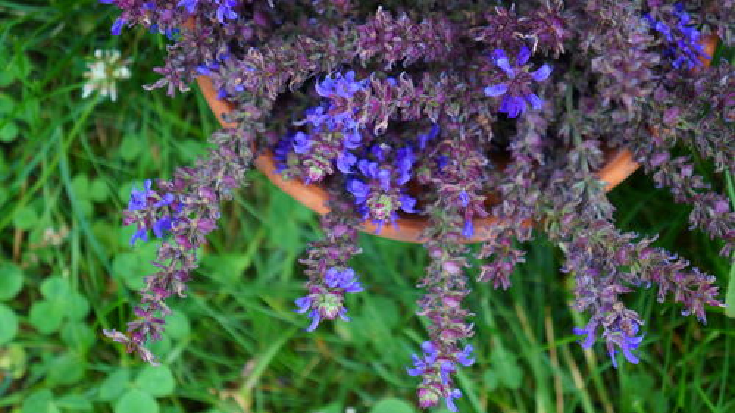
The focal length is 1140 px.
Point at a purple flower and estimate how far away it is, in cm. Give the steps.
Position in the image: (518, 83)
Edge pixels: (516, 116), (524, 46)
Span in pixels = √((524 − 516)² + (116 − 46)²) = 70 px
True span ≈ 2.8 cm
Depth = focal length × true span ÷ span in pixels = 1140 × 2.8 ÷ 70 = 45.6 cm
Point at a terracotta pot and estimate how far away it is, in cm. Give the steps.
Position in the image: (409, 225)
Edge pixels: (268, 177), (634, 168)
Span in pixels = √((634 − 268)² + (177 − 168)²) = 366 px
True span ≈ 16.9 cm
Depth = focal length × true span ÷ span in pixels = 1140 × 16.9 ÷ 366 = 52.6 cm
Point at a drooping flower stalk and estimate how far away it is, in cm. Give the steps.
Position in the image: (181, 231)
Edge pixels: (128, 352), (246, 122)
Span in pixels = √((246 − 128)² + (352 − 122)²) = 259 px
True span ≈ 10.9 cm
Depth = focal length × true span ÷ span in pixels = 1140 × 10.9 ÷ 259 = 48.0 cm
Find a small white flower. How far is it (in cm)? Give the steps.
Position in the image: (105, 74)
Edge pixels: (85, 97), (119, 52)
Span in pixels = √((119 − 85)² + (97 − 52)²) = 56 px
True span ≈ 3.0 cm
Depth = focal length × true span ÷ span in pixels = 1140 × 3.0 ÷ 56 = 61.1 cm
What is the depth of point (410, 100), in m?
0.47
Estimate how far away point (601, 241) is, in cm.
47.8
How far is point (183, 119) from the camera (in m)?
0.66
